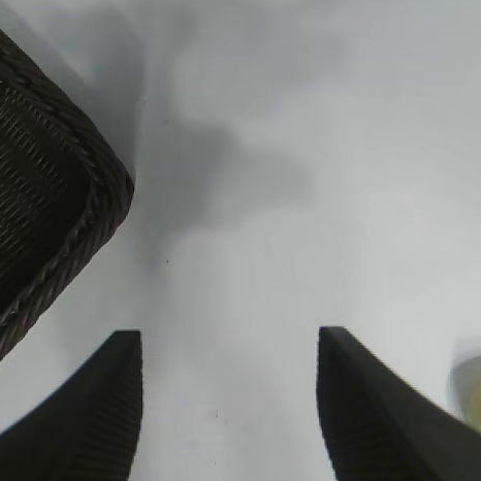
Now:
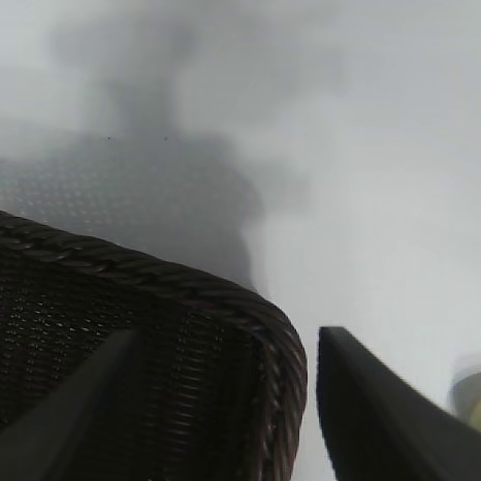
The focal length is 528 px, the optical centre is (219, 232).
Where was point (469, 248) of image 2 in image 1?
[468, 232]
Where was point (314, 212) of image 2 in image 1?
[313, 198]
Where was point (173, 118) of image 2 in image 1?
[171, 106]
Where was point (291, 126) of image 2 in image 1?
[289, 112]
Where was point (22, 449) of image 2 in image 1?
on the gripper
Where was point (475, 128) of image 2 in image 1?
[474, 111]
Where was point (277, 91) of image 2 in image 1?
[274, 77]
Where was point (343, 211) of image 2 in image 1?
[342, 197]
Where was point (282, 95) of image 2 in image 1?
[280, 81]
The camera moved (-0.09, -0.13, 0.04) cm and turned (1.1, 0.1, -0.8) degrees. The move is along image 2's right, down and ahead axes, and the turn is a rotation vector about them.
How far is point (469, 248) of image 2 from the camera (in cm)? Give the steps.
In image 1: (468, 232)
Lens distortion: small
With the camera's turn undone = (468, 232) rotated by (-1.1, -0.1, 0.8) degrees = (467, 246)
Disparity in x = 467 - 469 = -2 px, too small to triangulate
Depth ~ 29.7 cm
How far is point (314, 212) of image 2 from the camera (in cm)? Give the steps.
In image 1: (313, 198)
Lens distortion: small
With the camera's turn undone = (313, 198) rotated by (-1.1, -0.1, 0.8) degrees = (312, 209)
Disparity in y = 209 - 212 = -3 px, too small to triangulate
Depth ~ 32.1 cm
